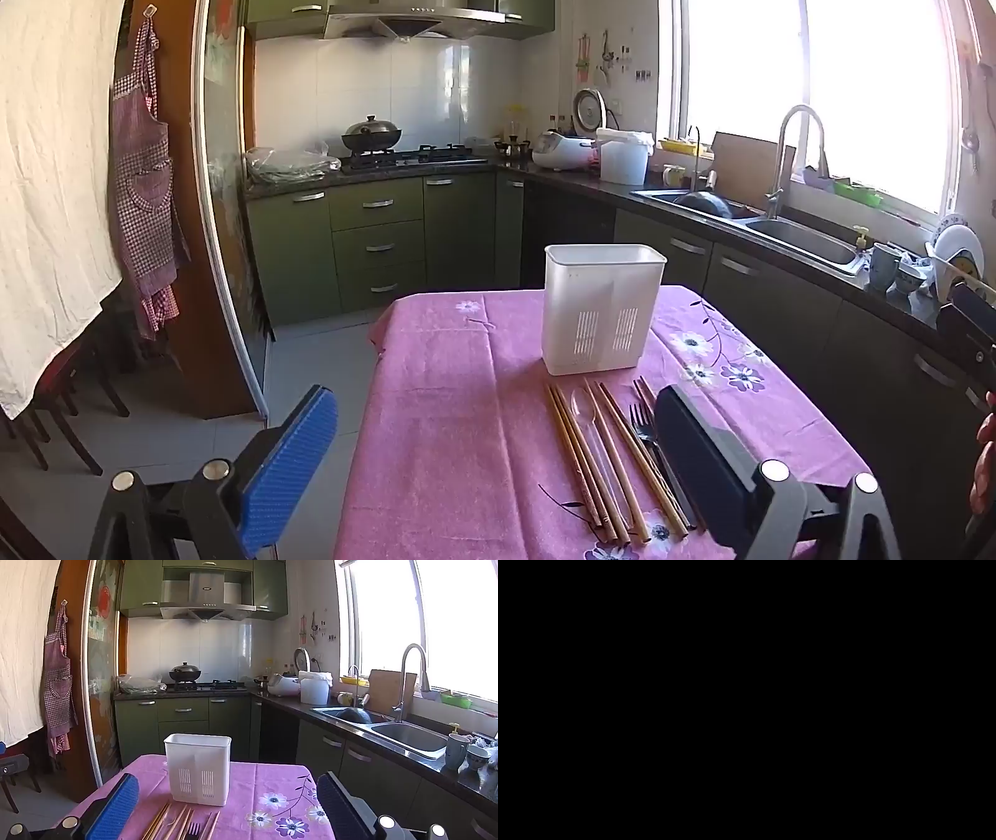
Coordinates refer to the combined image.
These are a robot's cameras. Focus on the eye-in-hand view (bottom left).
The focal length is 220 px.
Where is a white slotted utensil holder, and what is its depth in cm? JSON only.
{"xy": [198, 773], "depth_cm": 46.8}
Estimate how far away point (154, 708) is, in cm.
190.0
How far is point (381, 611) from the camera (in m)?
1.165
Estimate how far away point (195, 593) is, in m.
1.966
